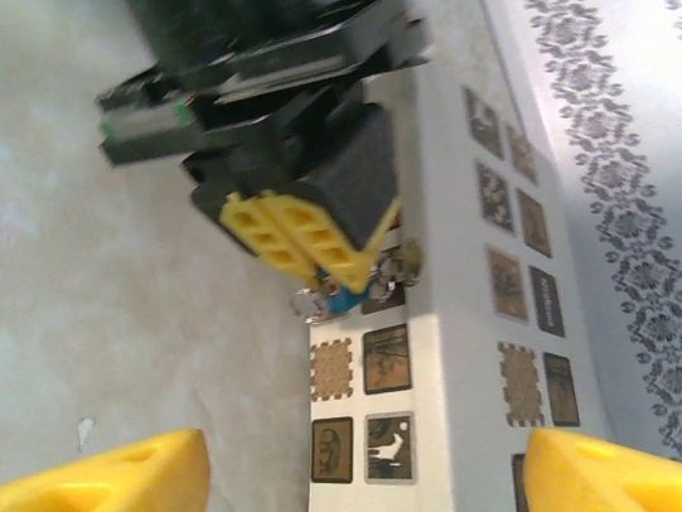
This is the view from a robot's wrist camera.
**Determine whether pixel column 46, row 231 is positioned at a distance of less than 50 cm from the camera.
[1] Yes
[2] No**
1

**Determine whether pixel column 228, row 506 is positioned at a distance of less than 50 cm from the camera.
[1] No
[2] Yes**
2

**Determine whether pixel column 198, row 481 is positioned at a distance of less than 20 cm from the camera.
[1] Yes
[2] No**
1

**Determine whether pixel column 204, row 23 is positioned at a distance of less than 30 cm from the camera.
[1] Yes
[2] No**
1

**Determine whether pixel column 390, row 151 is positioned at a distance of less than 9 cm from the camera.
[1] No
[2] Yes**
1

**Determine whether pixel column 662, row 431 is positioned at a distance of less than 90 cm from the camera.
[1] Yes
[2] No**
1

